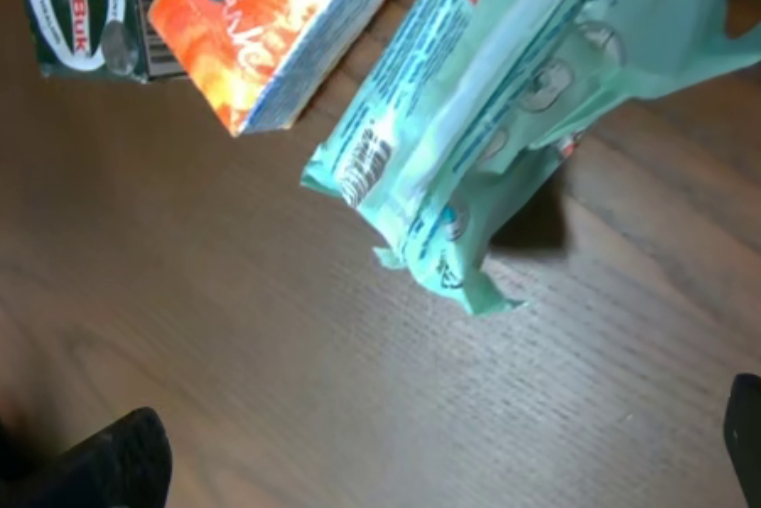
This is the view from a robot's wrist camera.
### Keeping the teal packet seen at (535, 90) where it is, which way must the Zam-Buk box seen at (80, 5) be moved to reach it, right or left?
right

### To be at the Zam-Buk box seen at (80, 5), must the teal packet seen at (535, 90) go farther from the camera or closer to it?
farther

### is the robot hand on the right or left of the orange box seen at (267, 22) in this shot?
right

